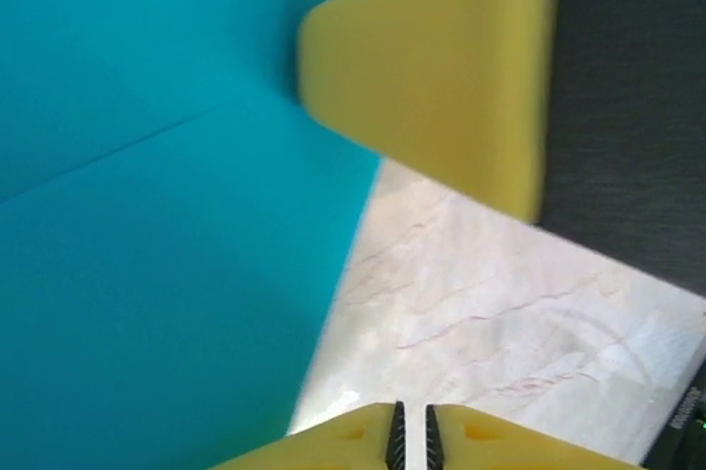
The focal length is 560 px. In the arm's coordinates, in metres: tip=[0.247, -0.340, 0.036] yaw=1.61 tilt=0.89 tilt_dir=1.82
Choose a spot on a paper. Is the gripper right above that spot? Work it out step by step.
Paper: at (138, 237)
Spot straight below the gripper: (332, 387)
Gap right in the image ≈ -0.032 m
Gap up in the image ≈ 0.038 m
Image right, in the arm's axes = (cos(yaw), sin(yaw)) = (cos(1.61), sin(1.61)) = (-0.039, 0.999)
Image up, in the arm's axes = (-sin(yaw), cos(yaw)) = (-0.999, -0.039)
Move = gap right * image right + gap up * image up = -0.032 * (-0.039, 0.999) + 0.038 * (-0.999, -0.039) = (-0.037, -0.033) m
Target = tip + move = (0.247, -0.340) + (-0.037, -0.033) = (0.210, -0.373) m
Distance to move = sqrt((-0.037)^2 + (-0.033)^2) = 0.050 m
Lined up (within 0.02 m)? 0.050 >= 0.02, so no
